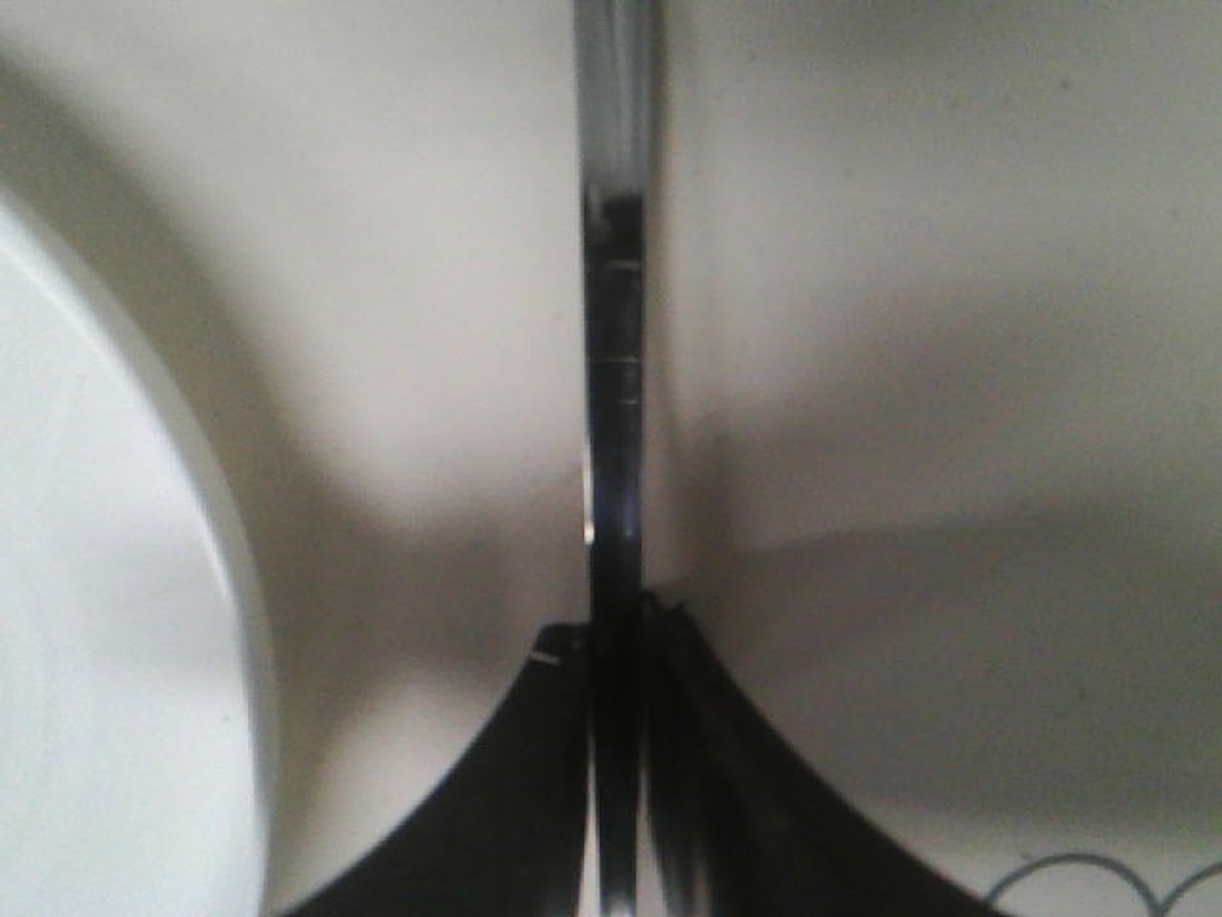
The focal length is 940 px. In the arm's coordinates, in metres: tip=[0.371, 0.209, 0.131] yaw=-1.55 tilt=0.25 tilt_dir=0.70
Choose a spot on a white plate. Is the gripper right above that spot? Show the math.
White plate: at (134, 763)
Going straight down, the gripper lands at: (640, 663)
Error right in the image ~ -0.070 m
Error up in the image ~ -0.015 m
Image right, in the arm's axes = (cos(yaw), sin(yaw)) = (cos(-1.55), sin(-1.55)) = (0.021, -1.000)
Image up, in the arm's axes = (-sin(yaw), cos(yaw)) = (1.000, 0.021)
Move = error right * image right + error up * image up = -0.070 * (0.021, -1.000) + (-0.015) * (1.000, 0.021) = (-0.016, 0.070) m
New position = tip + move = (0.371, 0.209) + (-0.016, 0.070) = (0.355, 0.279) m
Distance to move = sqrt((-0.016)**2 + 0.070**2) = 0.072 m
Lined up (within 0.02 m)? 0.072 >= 0.02, so no
